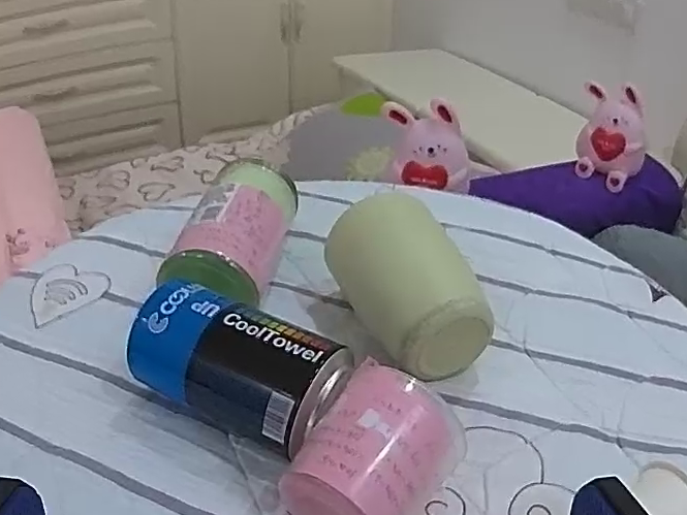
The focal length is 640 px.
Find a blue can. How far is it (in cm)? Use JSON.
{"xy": [251, 373], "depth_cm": 30.3}
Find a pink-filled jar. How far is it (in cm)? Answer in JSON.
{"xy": [388, 443], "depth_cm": 26.5}
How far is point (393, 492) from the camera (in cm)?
25.8
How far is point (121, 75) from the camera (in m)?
1.884
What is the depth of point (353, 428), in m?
0.269
